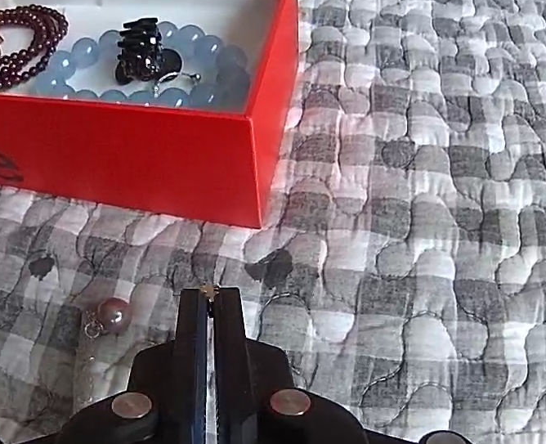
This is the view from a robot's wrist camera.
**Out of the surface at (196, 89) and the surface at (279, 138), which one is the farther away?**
The surface at (279, 138).

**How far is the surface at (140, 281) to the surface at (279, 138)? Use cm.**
7.7 centimeters.

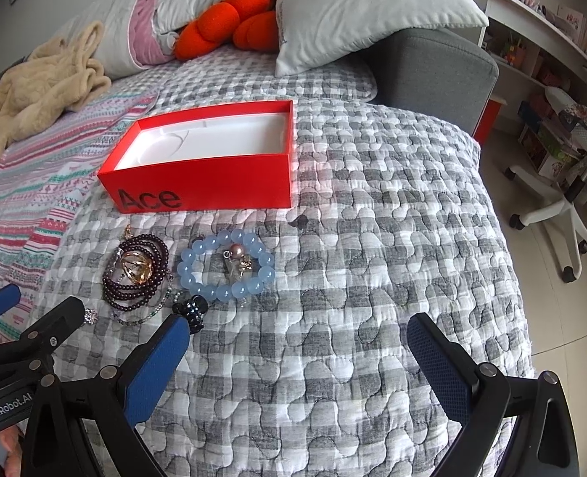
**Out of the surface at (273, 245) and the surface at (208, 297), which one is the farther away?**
The surface at (273, 245).

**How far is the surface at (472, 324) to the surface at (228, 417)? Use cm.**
18.6 centimeters.

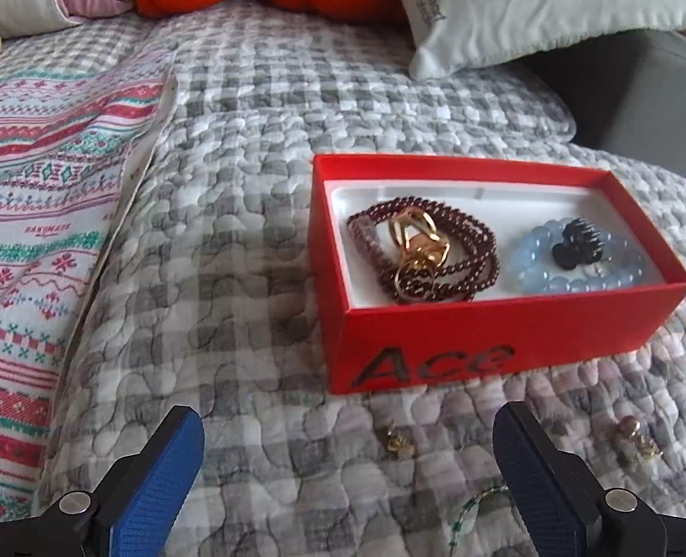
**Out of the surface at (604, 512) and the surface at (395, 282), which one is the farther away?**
The surface at (395, 282).

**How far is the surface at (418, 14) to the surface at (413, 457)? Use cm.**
44.9 centimeters.

